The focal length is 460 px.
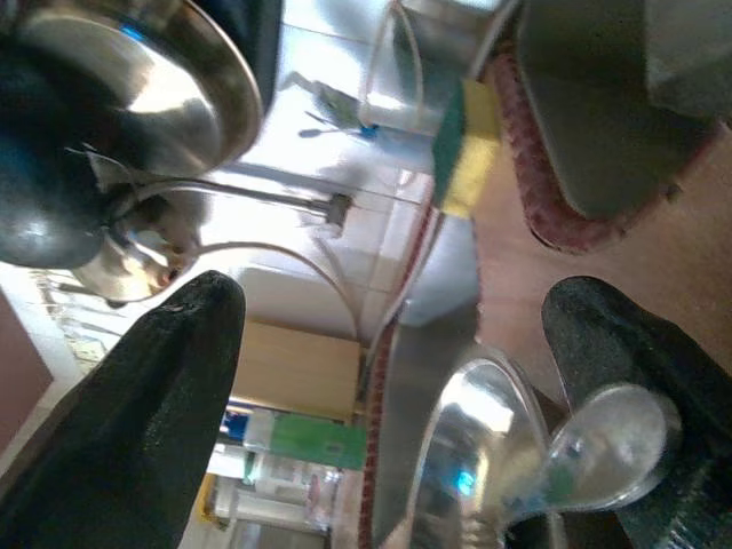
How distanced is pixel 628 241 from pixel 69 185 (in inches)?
20.11

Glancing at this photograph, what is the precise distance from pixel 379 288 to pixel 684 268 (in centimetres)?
64.0

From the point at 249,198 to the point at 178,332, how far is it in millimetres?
566

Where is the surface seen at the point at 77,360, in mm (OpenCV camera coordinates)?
(-638, 195, 1020)

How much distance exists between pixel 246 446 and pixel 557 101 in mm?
581

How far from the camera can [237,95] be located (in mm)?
488

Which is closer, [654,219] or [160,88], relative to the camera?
[654,219]

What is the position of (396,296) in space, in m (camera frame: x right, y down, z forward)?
(0.045, 0.035, 0.665)

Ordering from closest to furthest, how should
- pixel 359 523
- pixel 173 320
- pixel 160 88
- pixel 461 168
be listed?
1. pixel 173 320
2. pixel 461 168
3. pixel 160 88
4. pixel 359 523

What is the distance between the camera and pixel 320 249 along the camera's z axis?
705 mm

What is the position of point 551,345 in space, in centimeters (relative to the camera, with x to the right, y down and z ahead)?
(4.1, 1.6, 10.0)

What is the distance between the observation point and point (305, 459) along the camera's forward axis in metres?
0.65

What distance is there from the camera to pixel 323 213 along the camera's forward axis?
0.61 metres

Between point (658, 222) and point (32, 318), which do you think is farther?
point (32, 318)

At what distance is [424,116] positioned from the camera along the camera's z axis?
41.3 cm

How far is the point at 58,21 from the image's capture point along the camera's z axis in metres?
0.41

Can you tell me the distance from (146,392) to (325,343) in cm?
74.5

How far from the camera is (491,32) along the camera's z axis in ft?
1.20

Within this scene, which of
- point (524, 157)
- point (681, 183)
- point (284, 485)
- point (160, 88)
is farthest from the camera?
point (284, 485)

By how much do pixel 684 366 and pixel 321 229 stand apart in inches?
24.64

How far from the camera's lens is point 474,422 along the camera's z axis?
0.615 feet

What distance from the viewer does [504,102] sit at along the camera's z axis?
0.32 m

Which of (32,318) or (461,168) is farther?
(32,318)
